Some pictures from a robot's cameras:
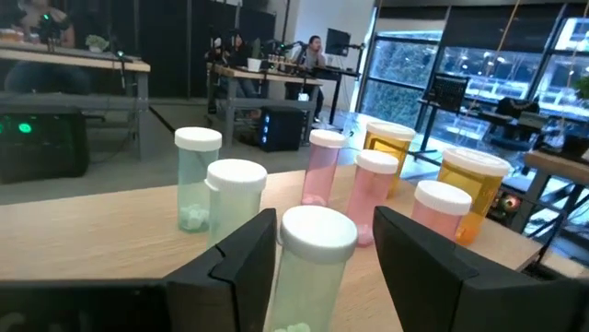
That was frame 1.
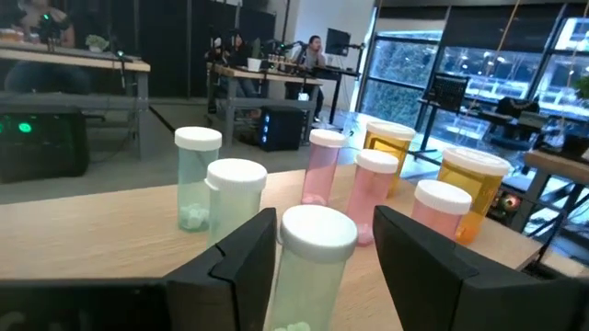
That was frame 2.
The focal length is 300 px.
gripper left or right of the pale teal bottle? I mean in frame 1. right
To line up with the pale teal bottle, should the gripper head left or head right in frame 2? left
